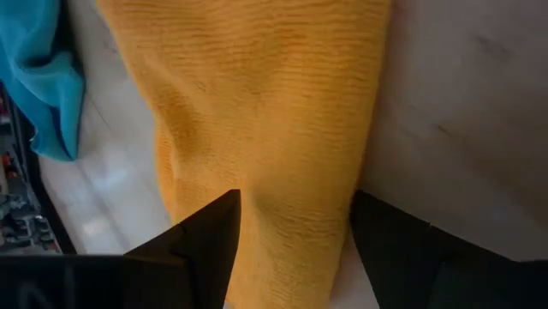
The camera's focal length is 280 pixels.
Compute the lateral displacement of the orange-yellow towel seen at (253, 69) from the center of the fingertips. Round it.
left 2 centimetres

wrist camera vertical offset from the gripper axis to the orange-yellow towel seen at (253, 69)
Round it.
up 5 centimetres

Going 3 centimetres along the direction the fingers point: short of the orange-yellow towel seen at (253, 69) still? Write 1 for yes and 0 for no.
0

